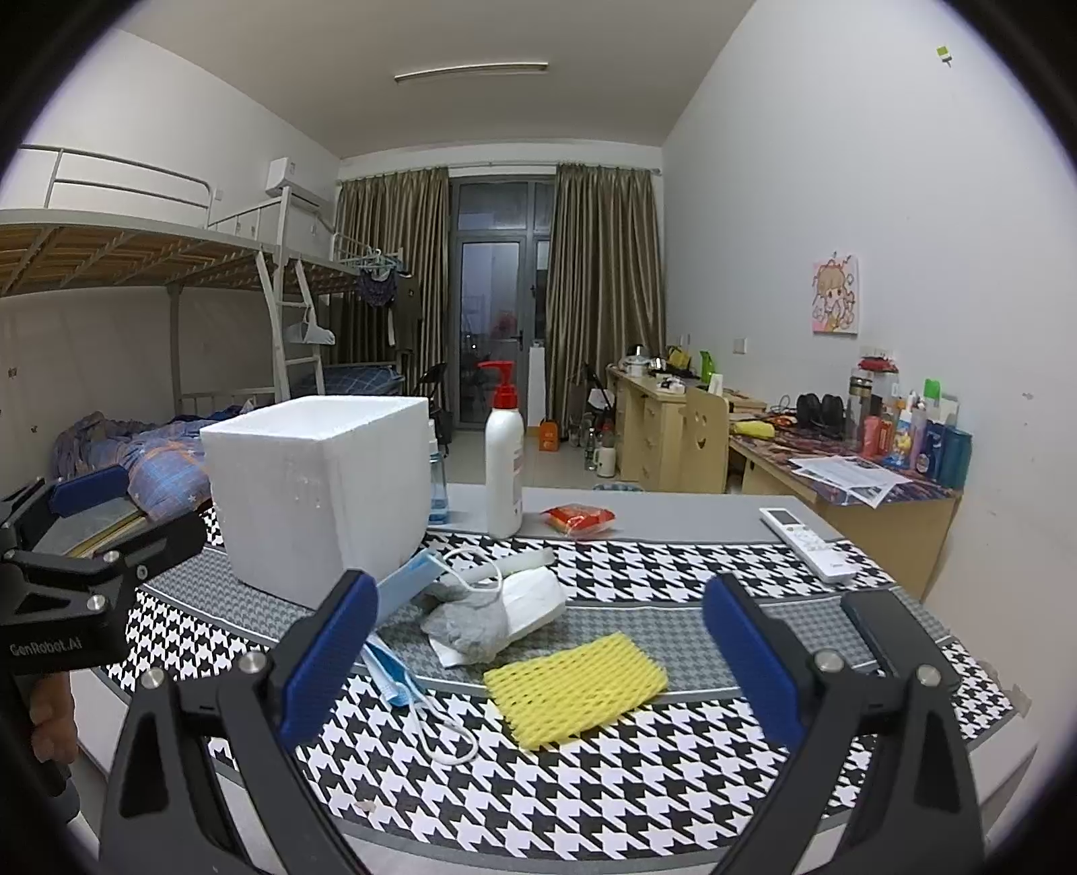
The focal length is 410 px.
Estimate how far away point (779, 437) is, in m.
1.03
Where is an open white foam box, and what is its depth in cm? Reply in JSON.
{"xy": [320, 485], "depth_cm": 26.5}
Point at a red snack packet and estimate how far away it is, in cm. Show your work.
Position in the image: (579, 519)
Opposite edges: (548, 522), (614, 517)
Span in the image = √((614 - 548)² + (522 - 517)²) = 66 px
Real span ≈ 7.9 cm
Distance = focal length × real span / span in the image = 410 × 7.9 / 66 = 49.1 cm
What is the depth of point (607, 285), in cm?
357.3
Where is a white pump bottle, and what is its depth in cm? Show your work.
Position in the image: (505, 465)
Opposite edges: (504, 362), (504, 537)
Span in the image = 537 - 362 = 175 px
Real span ≈ 19.4 cm
Distance = focal length × real span / span in the image = 410 × 19.4 / 175 = 45.5 cm
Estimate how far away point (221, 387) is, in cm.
229.3
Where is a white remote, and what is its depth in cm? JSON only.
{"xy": [812, 542], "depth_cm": 40.9}
